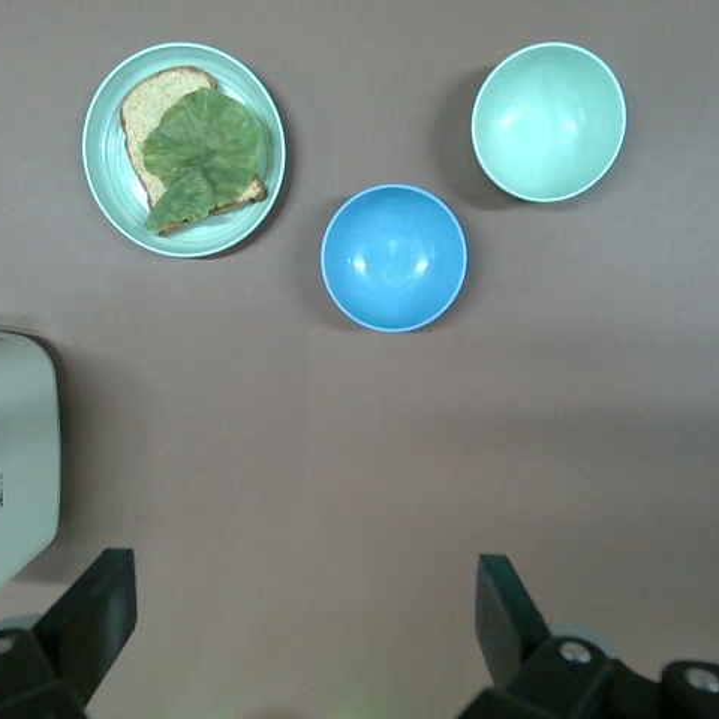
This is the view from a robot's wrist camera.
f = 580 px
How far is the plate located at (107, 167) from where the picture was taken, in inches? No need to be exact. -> 23 in
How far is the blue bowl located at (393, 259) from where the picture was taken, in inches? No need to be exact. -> 23 in
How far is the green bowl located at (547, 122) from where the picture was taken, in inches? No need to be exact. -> 22 in
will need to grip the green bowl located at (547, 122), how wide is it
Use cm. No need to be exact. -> 14 cm
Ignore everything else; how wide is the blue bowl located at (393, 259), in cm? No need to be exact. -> 14 cm
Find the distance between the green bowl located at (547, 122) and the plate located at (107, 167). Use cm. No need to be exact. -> 43 cm
